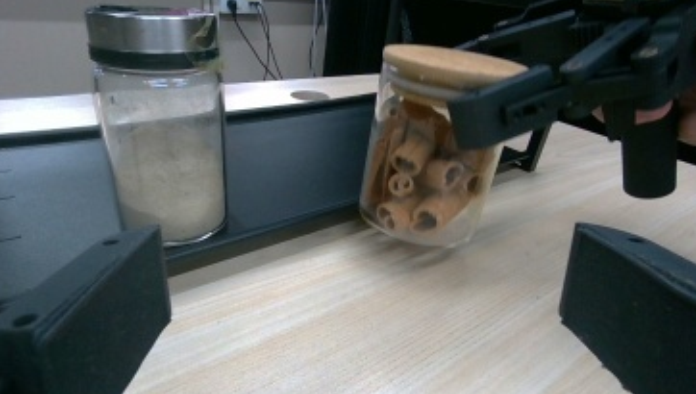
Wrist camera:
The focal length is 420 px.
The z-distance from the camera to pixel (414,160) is 23.6 centimeters.
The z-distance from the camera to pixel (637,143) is 25.4 centimeters.
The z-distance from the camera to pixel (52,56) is 131.0 centimeters.
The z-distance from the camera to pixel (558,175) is 46.9 centimeters.
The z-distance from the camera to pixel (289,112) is 52.9 centimeters.
